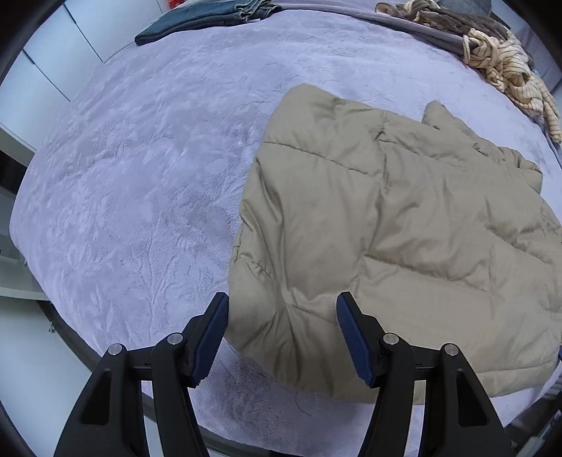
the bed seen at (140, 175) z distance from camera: 23.0 cm
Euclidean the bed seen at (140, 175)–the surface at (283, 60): 28.0 cm
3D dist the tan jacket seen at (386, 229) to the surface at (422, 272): 4.4 cm
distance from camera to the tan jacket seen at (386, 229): 14.3 cm
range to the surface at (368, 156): 15.6 cm
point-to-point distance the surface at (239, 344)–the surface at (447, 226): 17.6 cm
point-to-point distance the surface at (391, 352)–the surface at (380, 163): 14.1 cm
